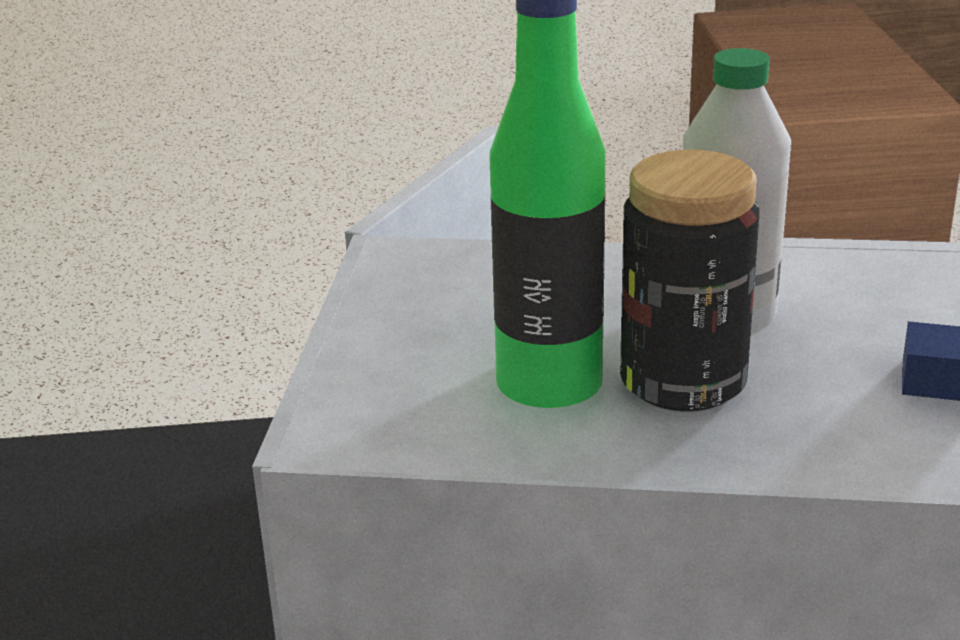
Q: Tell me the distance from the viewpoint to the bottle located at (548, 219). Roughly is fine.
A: 729mm
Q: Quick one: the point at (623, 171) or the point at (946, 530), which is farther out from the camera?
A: The point at (623, 171)
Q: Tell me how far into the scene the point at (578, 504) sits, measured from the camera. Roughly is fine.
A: 730mm
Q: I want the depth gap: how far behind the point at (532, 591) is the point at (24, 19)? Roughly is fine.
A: 4135mm
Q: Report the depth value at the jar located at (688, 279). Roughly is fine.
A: 732mm
